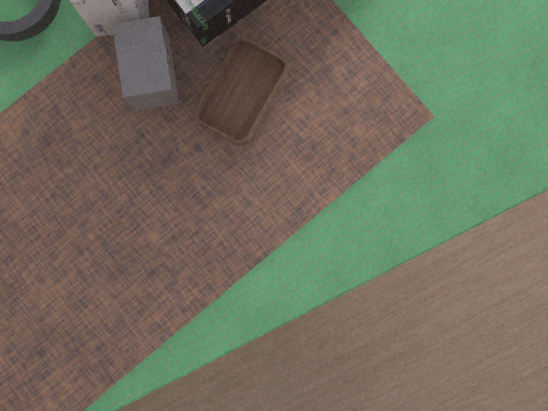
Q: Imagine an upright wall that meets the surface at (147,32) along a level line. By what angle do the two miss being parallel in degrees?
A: 90 deg
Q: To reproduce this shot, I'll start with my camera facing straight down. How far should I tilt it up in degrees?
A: 6 deg
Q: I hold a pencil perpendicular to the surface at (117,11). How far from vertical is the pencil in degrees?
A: 90 deg
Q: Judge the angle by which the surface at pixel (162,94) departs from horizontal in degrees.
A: 88 deg
